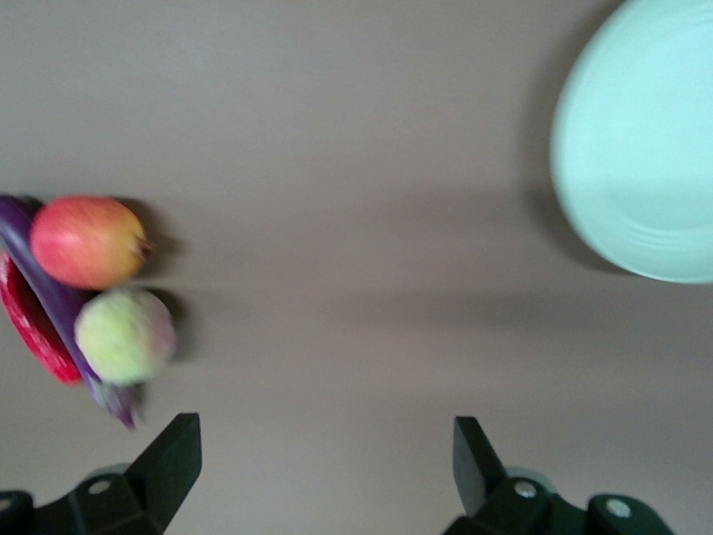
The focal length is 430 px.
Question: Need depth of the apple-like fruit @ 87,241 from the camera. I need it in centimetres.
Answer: The camera is 32 cm from the apple-like fruit @ 87,241.

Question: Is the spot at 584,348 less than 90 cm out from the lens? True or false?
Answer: True.

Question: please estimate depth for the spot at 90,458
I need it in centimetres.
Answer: That's 48 cm.

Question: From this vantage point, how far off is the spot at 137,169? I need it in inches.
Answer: Around 15 in.

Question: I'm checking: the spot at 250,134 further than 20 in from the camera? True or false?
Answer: False.

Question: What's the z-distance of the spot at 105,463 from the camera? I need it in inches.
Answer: I'd estimate 19 in.

